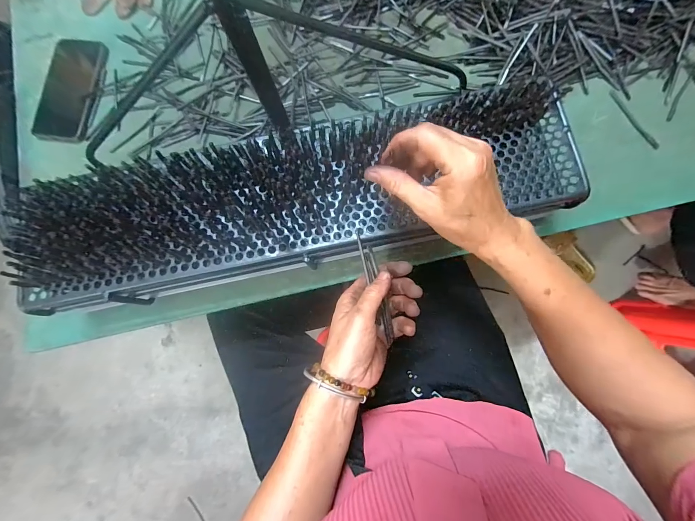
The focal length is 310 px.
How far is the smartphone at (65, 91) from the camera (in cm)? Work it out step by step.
Edge pixels: (86, 40), (55, 140)
Physical size parallel to the image plane ≈ 15.7 cm
Size in pixels = √((86 − 55)² + (140 − 40)²) = 105 px
Depth = focal length × physical size / size in pixels = 310 × 15.7 / 105 = 46.4 cm
